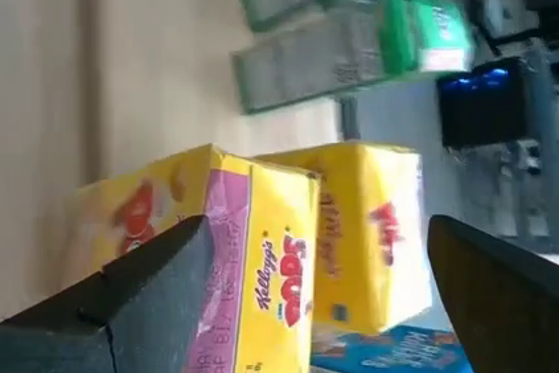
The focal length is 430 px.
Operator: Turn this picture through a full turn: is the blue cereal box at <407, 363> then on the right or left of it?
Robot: Right
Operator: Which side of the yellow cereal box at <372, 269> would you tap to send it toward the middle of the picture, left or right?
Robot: Right
